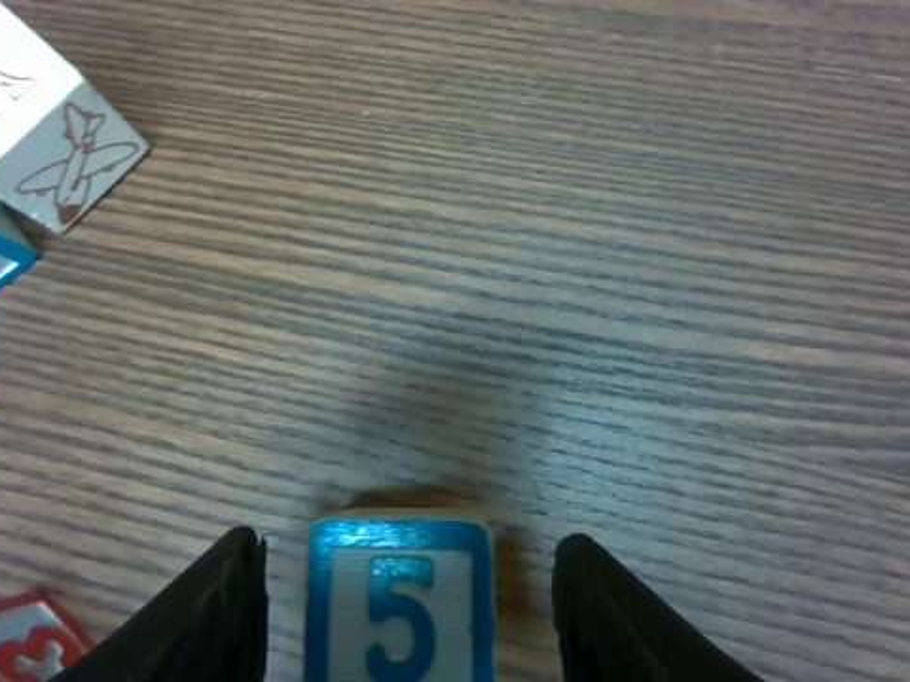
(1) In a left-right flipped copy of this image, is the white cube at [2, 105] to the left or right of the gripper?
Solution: right
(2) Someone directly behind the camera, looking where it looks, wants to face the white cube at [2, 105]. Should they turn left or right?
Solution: left
